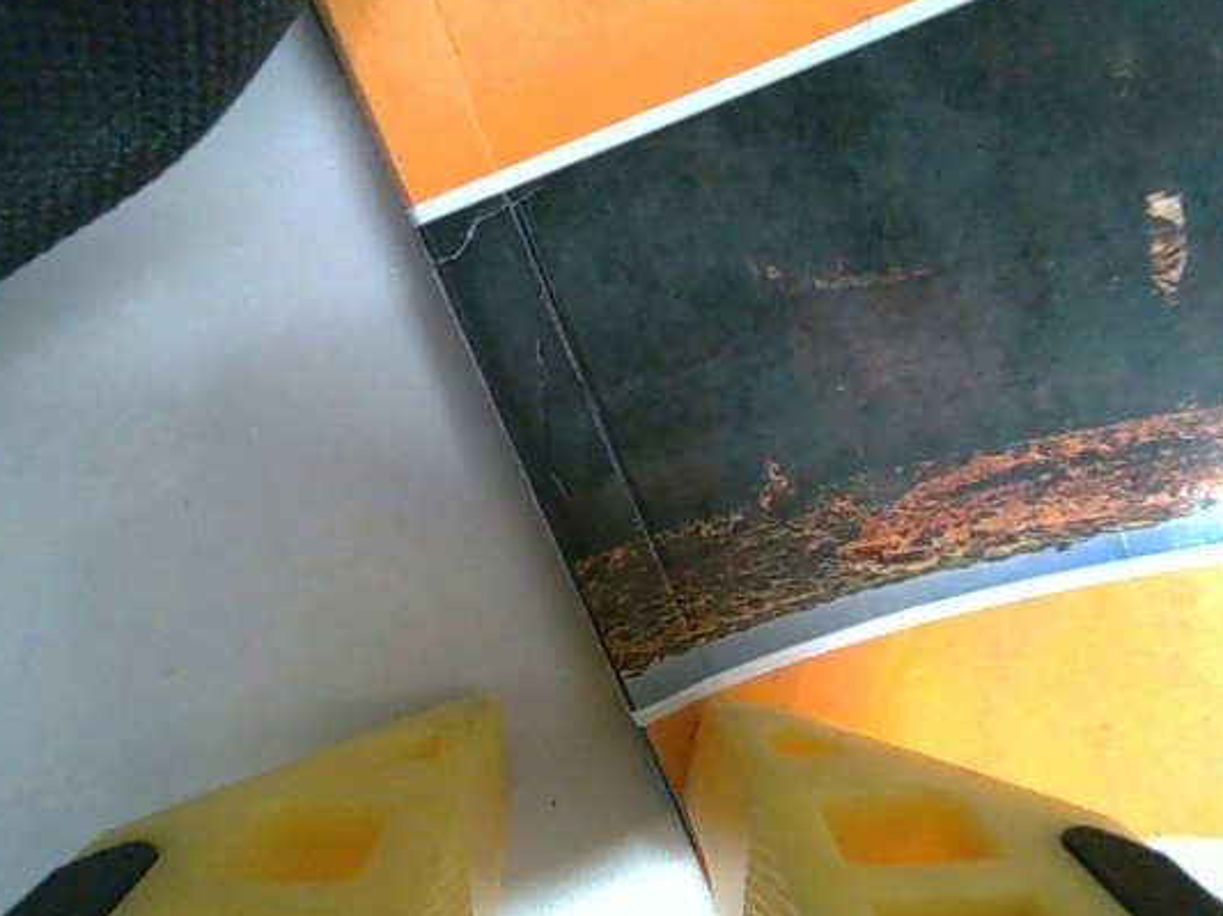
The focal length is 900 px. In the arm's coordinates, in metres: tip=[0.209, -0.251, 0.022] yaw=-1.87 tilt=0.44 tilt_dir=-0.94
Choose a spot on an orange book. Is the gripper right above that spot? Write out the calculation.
Orange book: pixel (870, 203)
Spot straight below the gripper: (610, 738)
Offset right in the picture ≈ 0.023 m
Offset up in the picture ≈ 0.054 m
Picture right, in the arm's axes = (cos(yaw), sin(yaw)) = (cos(-1.87), sin(-1.87)) = (-0.295, -0.956)
Picture up, in the arm's axes = (-sin(yaw), cos(yaw)) = (0.956, -0.295)
Move = offset right × picture right + offset up × picture up = 0.023 × (-0.295, -0.956) + 0.054 × (0.956, -0.295) = (0.045, -0.038) m
Target = tip + move = (0.209, -0.251) + (0.045, -0.038) = (0.254, -0.289) m
Distance to move = √(0.045² + (-0.038)²) = 0.059 m
Lined up (within 0.02 m)? 0.059 ≥ 0.02, so no
